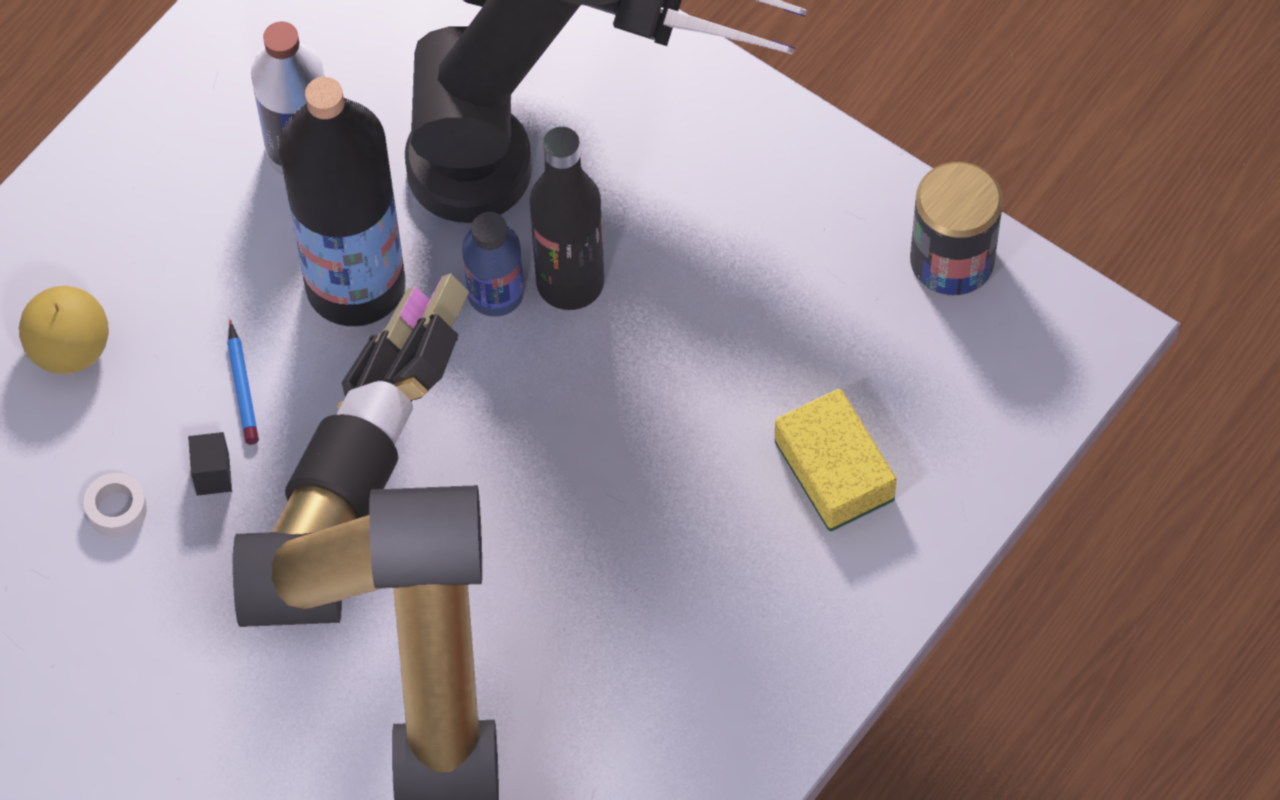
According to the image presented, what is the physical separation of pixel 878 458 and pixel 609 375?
0.252 meters

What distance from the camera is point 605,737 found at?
3.141m

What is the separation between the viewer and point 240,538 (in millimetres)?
2934

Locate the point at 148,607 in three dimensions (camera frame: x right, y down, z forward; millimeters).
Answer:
(-410, 173, 3201)

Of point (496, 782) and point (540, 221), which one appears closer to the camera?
point (496, 782)

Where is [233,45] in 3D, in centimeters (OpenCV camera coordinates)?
(-36.6, -31.9, 345.6)

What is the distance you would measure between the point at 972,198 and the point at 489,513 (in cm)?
48.8

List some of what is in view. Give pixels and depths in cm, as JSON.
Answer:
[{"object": "sponge", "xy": [835, 459], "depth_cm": 321.0}, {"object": "can", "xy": [955, 228], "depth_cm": 323.1}]

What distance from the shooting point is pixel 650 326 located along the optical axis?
3317 millimetres

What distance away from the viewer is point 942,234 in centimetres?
323.4

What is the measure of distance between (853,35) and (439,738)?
1555 mm

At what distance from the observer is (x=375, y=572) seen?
2750 mm

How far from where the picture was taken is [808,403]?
10.616 ft

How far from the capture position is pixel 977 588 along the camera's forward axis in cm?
322.0

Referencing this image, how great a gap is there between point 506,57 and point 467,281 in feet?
0.736

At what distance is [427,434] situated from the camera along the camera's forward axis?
10.735 ft

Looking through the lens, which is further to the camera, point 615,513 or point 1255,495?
point 1255,495

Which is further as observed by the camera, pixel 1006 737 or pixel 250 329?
pixel 1006 737
